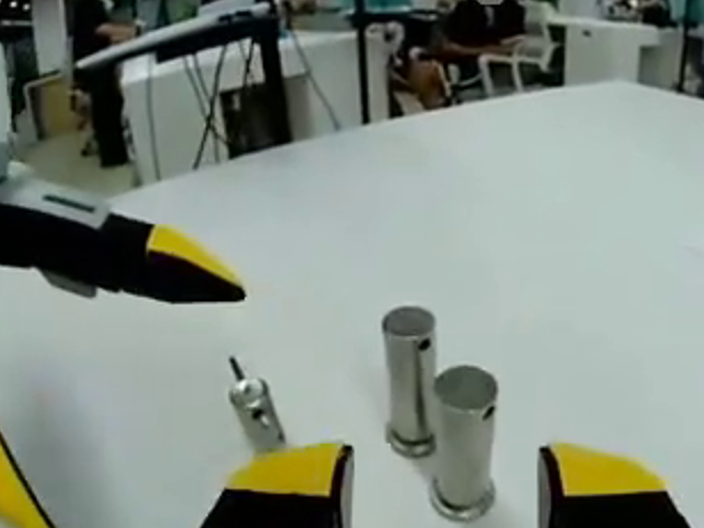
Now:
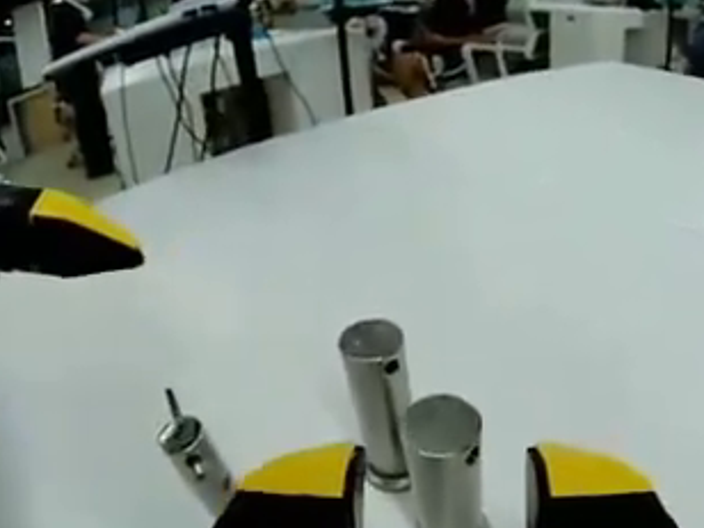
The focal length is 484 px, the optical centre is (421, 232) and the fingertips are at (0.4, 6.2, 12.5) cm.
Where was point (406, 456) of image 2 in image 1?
[430, 421]
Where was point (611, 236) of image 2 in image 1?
[619, 250]
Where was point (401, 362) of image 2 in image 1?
[432, 341]
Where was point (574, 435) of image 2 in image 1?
[587, 436]
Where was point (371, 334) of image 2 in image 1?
[408, 318]
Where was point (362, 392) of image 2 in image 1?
[397, 364]
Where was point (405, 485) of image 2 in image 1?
[426, 449]
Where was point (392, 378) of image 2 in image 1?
[423, 354]
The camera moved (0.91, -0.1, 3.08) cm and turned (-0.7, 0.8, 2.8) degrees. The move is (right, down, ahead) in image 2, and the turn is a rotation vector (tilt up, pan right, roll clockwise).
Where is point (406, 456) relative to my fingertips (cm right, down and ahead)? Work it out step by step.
Match in image 1: (430, 421)
Lens distortion: too large to triangulate
Estimated depth ≈ 10.8 cm
Right of the camera ≈ -0.4 cm
Down from the camera ≈ 5.4 cm
Offset = (right, down, depth) - fingertips = (-0.4, 5.4, 10.8) - (0.4, 6.2, 12.5) = (-0.8, -0.8, -1.7) cm
Between the fingers? yes
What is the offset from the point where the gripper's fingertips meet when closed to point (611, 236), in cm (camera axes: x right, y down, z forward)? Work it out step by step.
Match in image 1: (619, 250)
Lens distortion: small
With the camera's turn undone = (619, 250) rotated by (0.7, -0.8, -2.8) degrees = (612, 235)
Disparity in x = 612 - 611 = 1 px, too small to triangulate
Estimated depth ≈ 29.6 cm
Right of the camera ≈ 12.3 cm
Down from the camera ≈ 0.3 cm
Offset = (right, down, depth) - fingertips = (12.3, 0.3, 29.6) - (0.4, 6.2, 12.5) = (11.9, -5.9, 17.1) cm
Between the fingers? no
